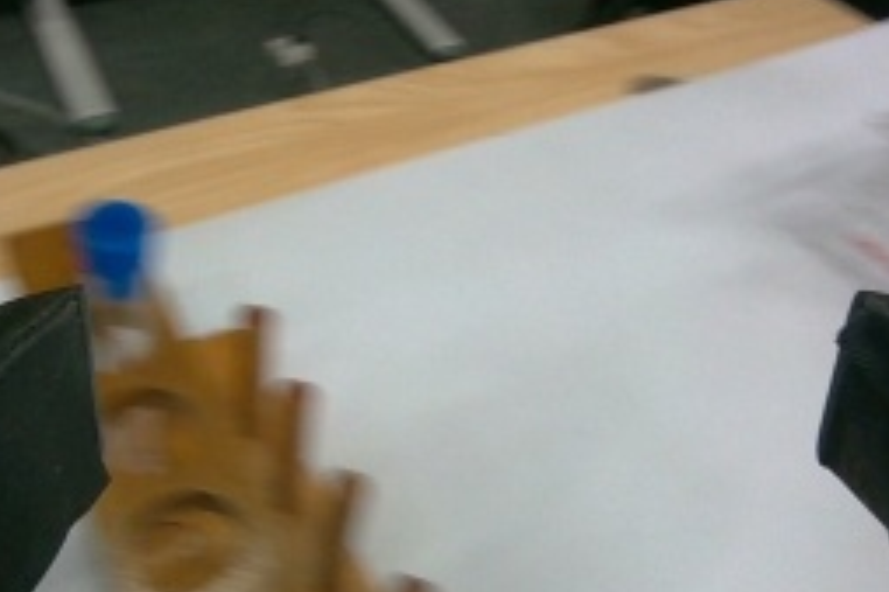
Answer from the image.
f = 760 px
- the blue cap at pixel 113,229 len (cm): 2
